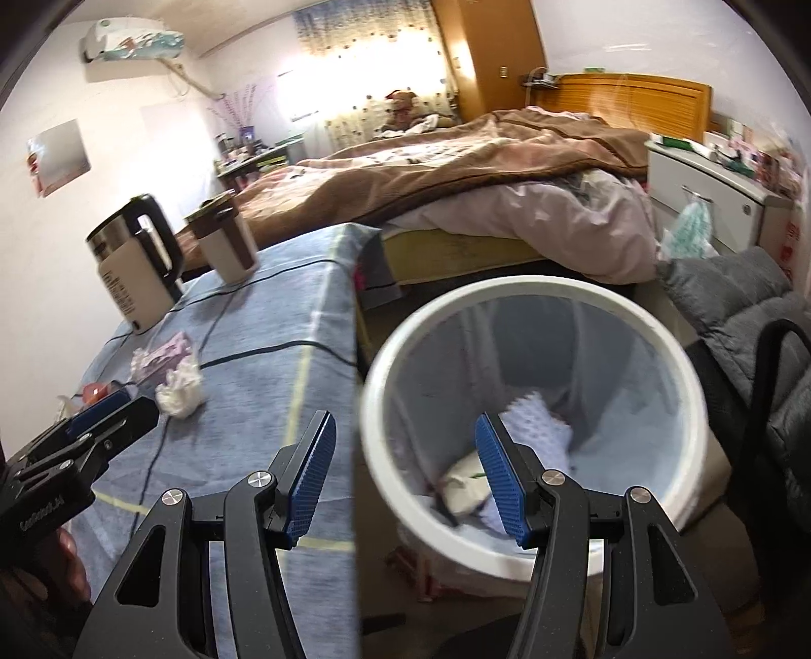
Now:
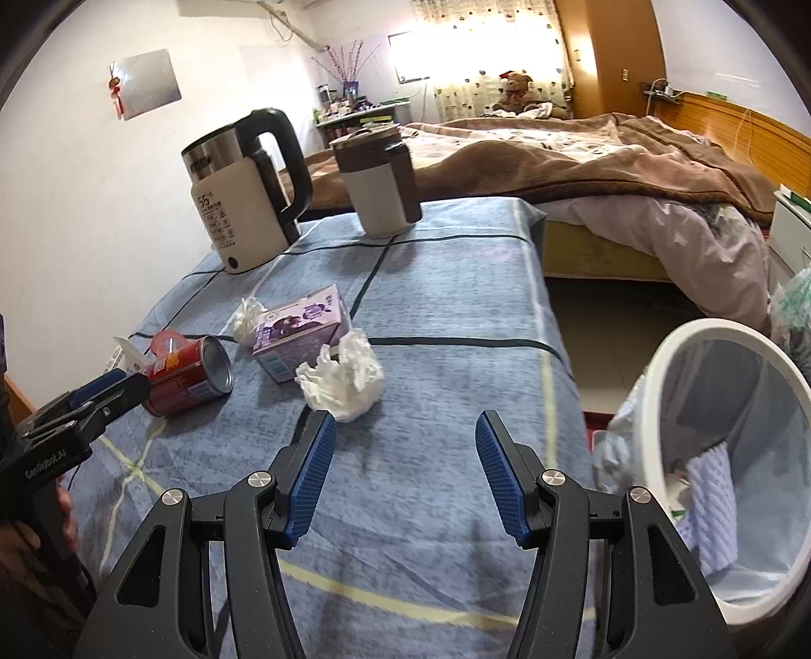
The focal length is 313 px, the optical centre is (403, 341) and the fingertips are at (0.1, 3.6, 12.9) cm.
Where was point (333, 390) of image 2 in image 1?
[176, 397]
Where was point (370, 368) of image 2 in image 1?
[189, 378]
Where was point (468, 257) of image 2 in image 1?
[281, 287]
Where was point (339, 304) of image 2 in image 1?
[182, 342]
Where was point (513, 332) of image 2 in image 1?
[289, 337]
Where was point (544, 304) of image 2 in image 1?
[330, 310]
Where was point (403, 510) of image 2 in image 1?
[208, 464]
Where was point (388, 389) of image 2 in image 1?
[211, 393]
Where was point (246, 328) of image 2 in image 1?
[138, 372]
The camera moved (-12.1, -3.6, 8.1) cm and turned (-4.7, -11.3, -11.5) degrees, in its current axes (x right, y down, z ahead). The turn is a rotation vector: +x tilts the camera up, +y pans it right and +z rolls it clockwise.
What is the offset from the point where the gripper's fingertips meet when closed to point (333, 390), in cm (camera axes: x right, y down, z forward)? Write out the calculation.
In image 1: (176, 397)
Lens distortion: too large to triangulate
Depth by eye ≈ 17.7 cm
Right of the camera ≈ -4.1 cm
Down from the camera ≈ 2.9 cm
From the fingertips = (right, down, depth) - fingertips = (-4.1, 2.9, 17.7) - (0.1, 3.6, 12.9) = (-4.2, -0.7, 4.8) cm
Between the fingers? no
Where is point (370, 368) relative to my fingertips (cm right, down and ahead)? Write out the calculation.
In image 1: (189, 378)
Lens distortion: too large to triangulate
Depth by eye ≈ 18.4 cm
Right of the camera = (x - centre x) × depth / focal length = (370 - 403) × 18.4 / 313 = -1.9 cm
Down from the camera = (y - centre y) × depth / focal length = (368 - 341) × 18.4 / 313 = 1.6 cm
From the fingertips = (right, down, depth) - fingertips = (-1.9, 1.6, 18.4) - (0.1, 3.6, 12.9) = (-2.0, -2.0, 5.5) cm
Between the fingers? no
